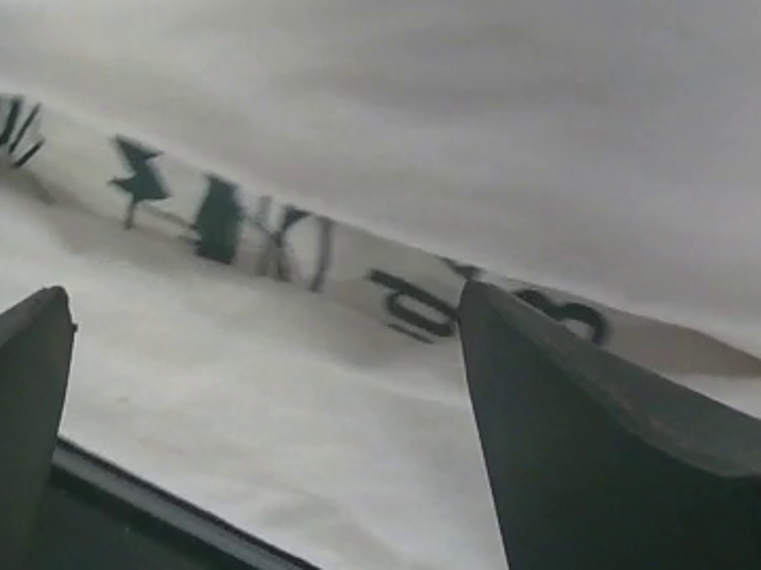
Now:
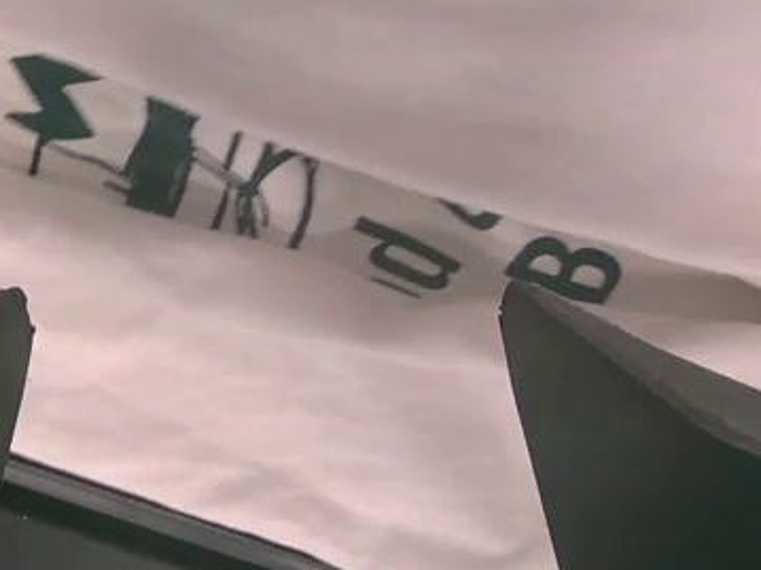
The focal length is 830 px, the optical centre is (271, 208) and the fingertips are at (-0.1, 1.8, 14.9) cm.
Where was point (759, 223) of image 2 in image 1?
[723, 280]
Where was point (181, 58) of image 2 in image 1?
[229, 136]
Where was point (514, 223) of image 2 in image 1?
[504, 278]
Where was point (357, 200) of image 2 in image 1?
[368, 254]
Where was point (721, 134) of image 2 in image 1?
[690, 203]
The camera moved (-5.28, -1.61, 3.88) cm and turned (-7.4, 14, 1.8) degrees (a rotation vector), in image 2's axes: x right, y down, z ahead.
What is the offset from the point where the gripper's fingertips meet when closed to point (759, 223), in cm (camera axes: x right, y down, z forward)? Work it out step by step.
In image 1: (723, 280)
Lens distortion: small
With the camera's turn undone = (723, 280) rotated by (7.4, -14, -1.8) degrees = (486, 161)
Disparity in x = 486 - 759 = -273 px
Pixels from centre = 486 - 271 = 215 px
Depth = (focal length × move right - pixels from centre × move ahead) / disparity = (830 × (-5.28) - 215 × 3.88) / (-273) = (-4382.4 - 834.2) / (-273) = -5216.6 / (-273) = 19.1 cm
Right of the camera ≈ 11.4 cm
Down from the camera ≈ 0.4 cm
Offset = (right, down, depth) - fingertips = (11.4, 0.4, 19.1) - (-0.1, 1.8, 14.9) = (11.5, -1.4, 4.2) cm
If I closed now, would that point be between the fingertips? no
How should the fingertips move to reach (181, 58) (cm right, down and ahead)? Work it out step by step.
In image 1: (229, 136)
Lens distortion: small
With the camera's turn undone = (229, 136) rotated by (7.4, -14, -1.8) degrees = (11, 25)
Disparity in x = 11 - 181 = -170 px
Pixels from centre = 11 - 271 = -260 px
Depth = (focal length × move right - pixels from centre × move ahead) / disparity = (830 × (-5.28) - (-260) × 3.88) / (-170) = (-4382.4 - (-1008.8)) / (-170) = -3373.6 / (-170) = 19.8 cm
Right of the camera = (x - centre x) × depth / focal length = (181 - 271) × 19.8 / 830 = -2.1 cm
Down from the camera = (y - centre y) × depth / focal length = (58 - 208) × 19.8 / 830 = -3.6 cm
Offset = (right, down, depth) - fingertips = (-2.1, -3.6, 19.8) - (-0.1, 1.8, 14.9) = (-2.0, -5.4, 4.9) cm
If I closed now, would that point be between the fingertips? no
